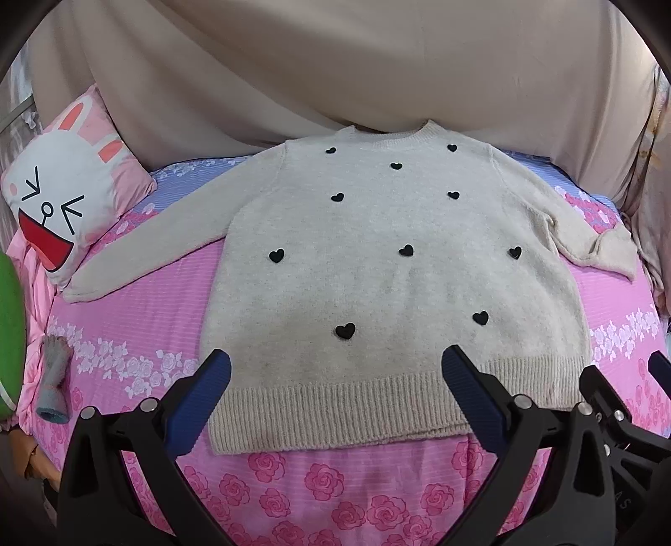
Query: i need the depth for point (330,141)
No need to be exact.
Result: 43 centimeters.
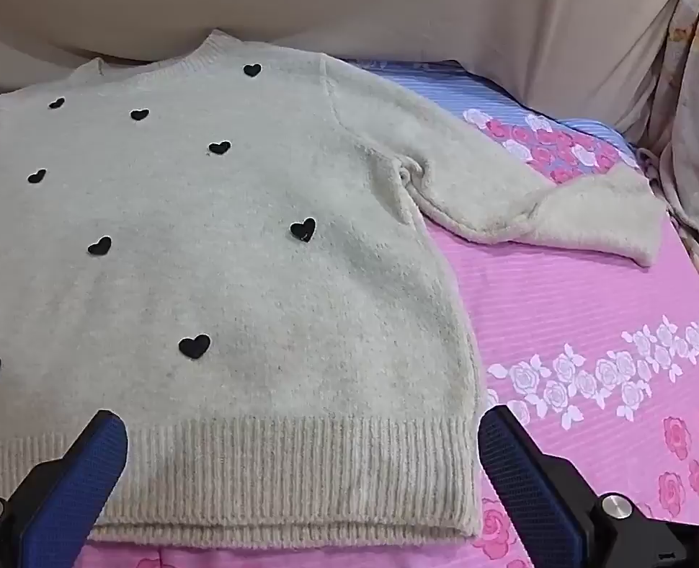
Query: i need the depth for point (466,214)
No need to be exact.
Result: 35 centimeters.
